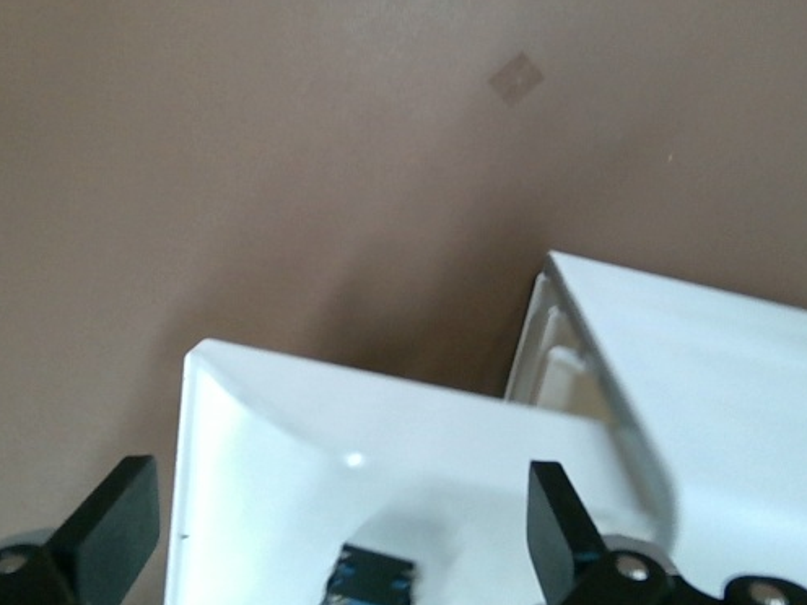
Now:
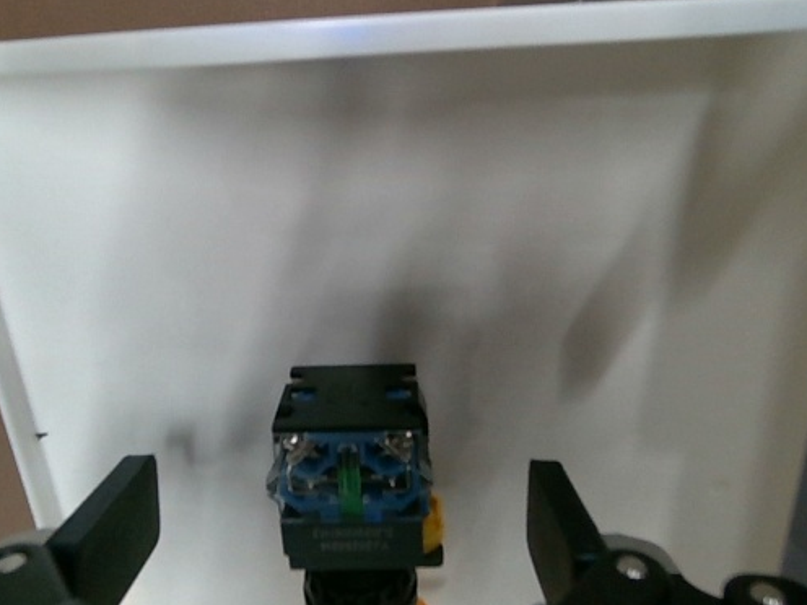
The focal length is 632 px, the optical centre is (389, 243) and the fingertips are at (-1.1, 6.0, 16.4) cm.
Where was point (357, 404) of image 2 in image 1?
[375, 585]
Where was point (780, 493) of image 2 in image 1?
out of view
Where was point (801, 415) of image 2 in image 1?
out of view
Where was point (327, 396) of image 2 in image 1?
[360, 574]
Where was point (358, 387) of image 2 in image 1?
[378, 573]
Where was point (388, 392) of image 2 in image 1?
[394, 581]
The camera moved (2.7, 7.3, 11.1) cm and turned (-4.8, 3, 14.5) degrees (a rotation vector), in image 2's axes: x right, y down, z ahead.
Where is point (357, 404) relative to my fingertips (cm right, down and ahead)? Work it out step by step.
Match in image 1: (375, 585)
Lens distortion: small
With the camera's turn undone = (375, 585) rotated by (4.8, -3, -14.5) degrees = (420, 517)
Disparity in y = 517 − 404 = 113 px
Pixels from centre = 517 − 243 = 274 px
Depth = (focal length × move down − pixels from centre × move ahead) / disparity = (632 × 7.3 − 274 × 11.1) / 113 = (4613.6 − 3041.4) / 113 = 1572.2 / 113 = 13.9 cm
Right of the camera = (x − centre x) × depth / focal length = (357 − 389) × 13.9 / 632 = -0.7 cm
Down from the camera = (y − centre y) × depth / focal length = (404 − 243) × 13.9 / 632 = 3.5 cm
From the fingertips = (right, down, depth) − fingertips = (-0.7, 3.5, 13.9) − (-1.1, 6.0, 16.4) = (0.4, -2.5, -2.5) cm
Between the fingers? no
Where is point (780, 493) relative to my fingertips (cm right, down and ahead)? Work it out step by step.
Match in image 1: out of view, so can't triangulate
Estimated depth ≈ 16.5 cm
Right of the camera = (x − centre x) × depth / focal length = (780 − 389) × 16.5 / 632 = 10.2 cm
Down from the camera = (y − centre y) × depth / focal length = (493 − 243) × 16.5 / 632 = 6.5 cm
From the fingertips = (right, down, depth) − fingertips = (10.2, 6.5, 16.5) − (-1.1, 6.0, 16.4) = (11.3, 0.5, 0.1) cm
Between the fingers? no
